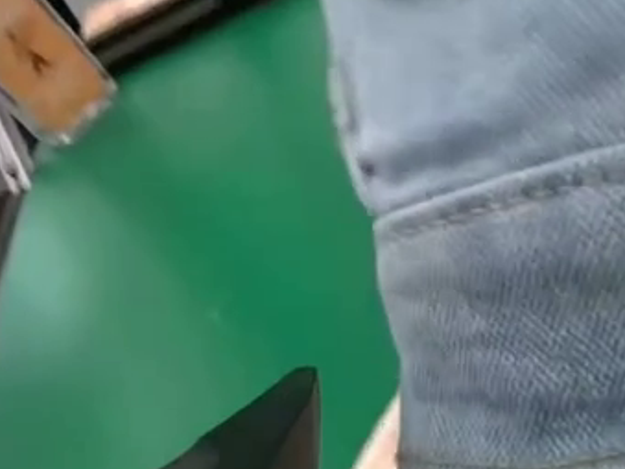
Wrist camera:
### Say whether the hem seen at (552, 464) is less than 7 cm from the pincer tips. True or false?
true

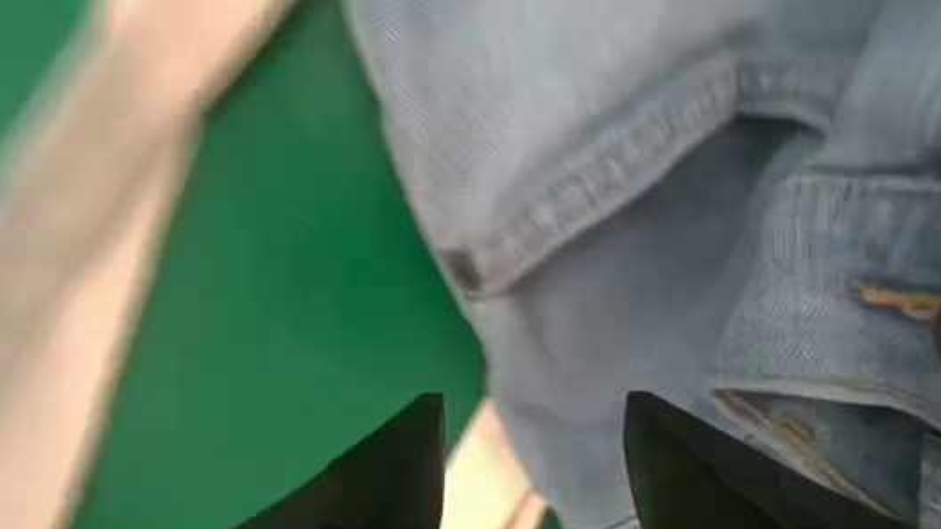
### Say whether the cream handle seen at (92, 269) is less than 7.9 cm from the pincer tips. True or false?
false

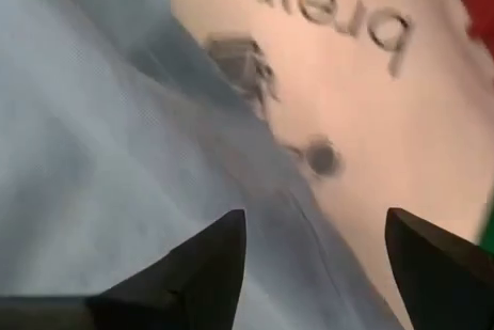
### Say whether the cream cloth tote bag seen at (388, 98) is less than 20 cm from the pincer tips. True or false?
true

